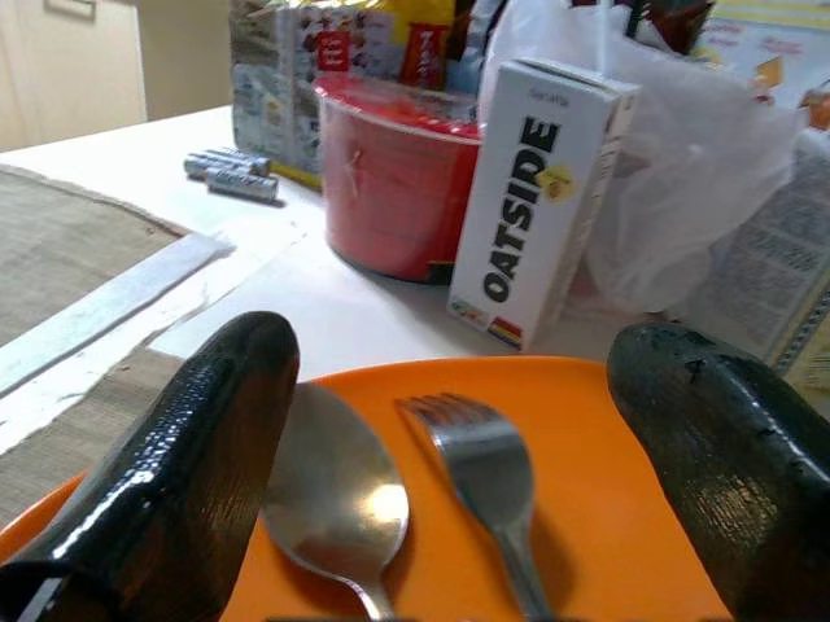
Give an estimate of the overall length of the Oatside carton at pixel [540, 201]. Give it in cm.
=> 11.0 centimetres.
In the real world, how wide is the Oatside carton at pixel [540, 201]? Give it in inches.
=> 1.9 inches.
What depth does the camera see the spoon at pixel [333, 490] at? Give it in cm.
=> 14.0 centimetres.
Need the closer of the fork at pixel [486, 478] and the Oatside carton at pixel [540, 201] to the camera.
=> The fork.
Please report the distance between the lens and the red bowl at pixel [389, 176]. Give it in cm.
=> 24.4 centimetres.
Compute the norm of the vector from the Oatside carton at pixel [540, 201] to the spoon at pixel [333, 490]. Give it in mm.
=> 126 millimetres.
